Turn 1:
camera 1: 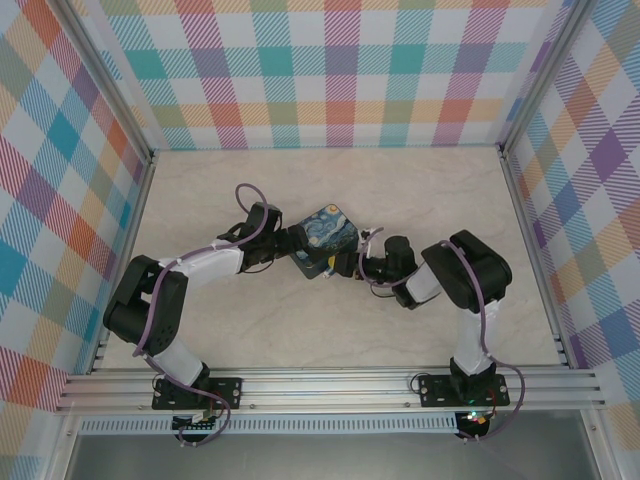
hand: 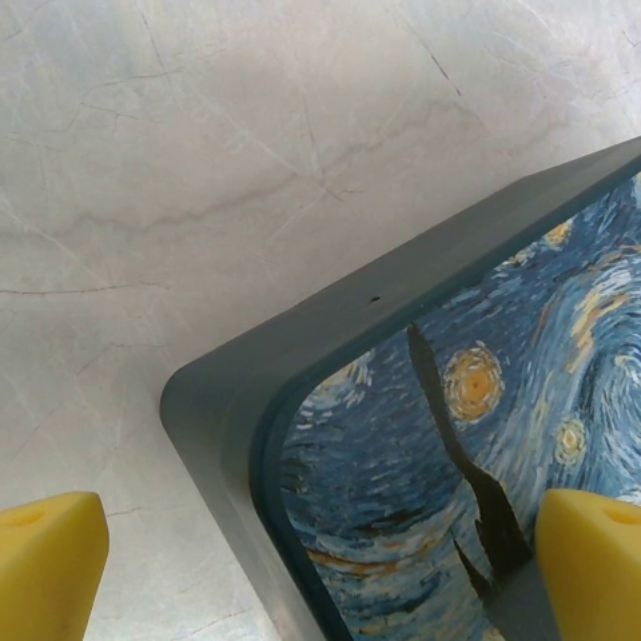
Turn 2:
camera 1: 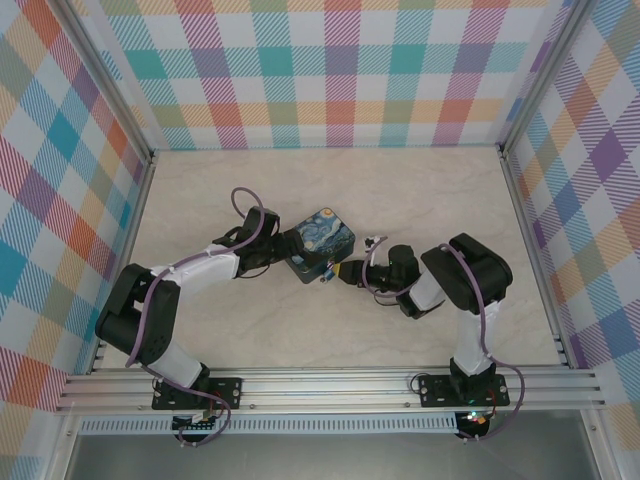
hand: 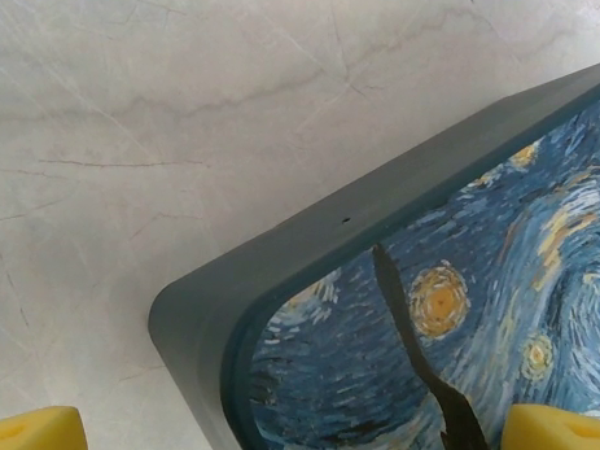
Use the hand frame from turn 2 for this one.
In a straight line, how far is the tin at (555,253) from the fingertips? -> 62 mm
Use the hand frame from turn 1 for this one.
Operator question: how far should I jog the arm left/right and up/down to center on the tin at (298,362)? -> 3 mm left and 32 mm up
